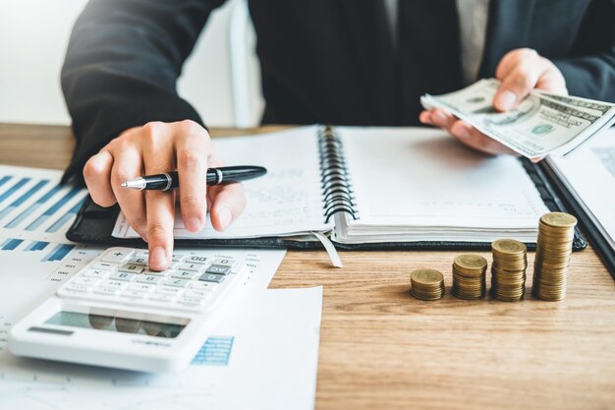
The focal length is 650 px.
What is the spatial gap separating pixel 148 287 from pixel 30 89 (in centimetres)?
227

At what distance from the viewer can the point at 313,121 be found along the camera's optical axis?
1510 mm

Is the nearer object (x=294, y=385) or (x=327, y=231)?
(x=294, y=385)

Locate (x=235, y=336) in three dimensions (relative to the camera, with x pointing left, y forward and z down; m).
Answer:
(0.07, 0.59, 0.12)

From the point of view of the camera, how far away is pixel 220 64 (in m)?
2.51

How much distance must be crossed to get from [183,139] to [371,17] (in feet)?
2.31

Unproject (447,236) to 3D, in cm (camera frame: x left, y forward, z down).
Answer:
(-16, 76, 4)

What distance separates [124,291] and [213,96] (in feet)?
6.66

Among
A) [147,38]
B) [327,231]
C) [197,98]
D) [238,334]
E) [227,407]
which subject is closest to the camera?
[227,407]

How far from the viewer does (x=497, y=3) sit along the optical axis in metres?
1.21

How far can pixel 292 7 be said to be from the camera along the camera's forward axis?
1.42 meters

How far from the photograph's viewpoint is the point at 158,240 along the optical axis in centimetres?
68

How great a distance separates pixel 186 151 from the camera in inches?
29.3

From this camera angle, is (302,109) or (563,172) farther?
(302,109)

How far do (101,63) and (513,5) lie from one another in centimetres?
76

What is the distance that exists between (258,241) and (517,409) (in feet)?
1.18

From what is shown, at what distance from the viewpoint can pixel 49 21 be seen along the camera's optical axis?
2484 millimetres

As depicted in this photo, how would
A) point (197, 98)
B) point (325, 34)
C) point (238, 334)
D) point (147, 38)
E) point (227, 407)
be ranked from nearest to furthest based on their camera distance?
point (227, 407) < point (238, 334) < point (147, 38) < point (325, 34) < point (197, 98)

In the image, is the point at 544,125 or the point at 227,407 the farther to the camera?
the point at 544,125

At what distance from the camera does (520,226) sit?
75cm

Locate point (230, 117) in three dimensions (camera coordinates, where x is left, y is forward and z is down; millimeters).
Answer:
(309, 2588, -350)

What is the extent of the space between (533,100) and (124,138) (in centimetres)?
61

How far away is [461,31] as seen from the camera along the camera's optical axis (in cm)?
135
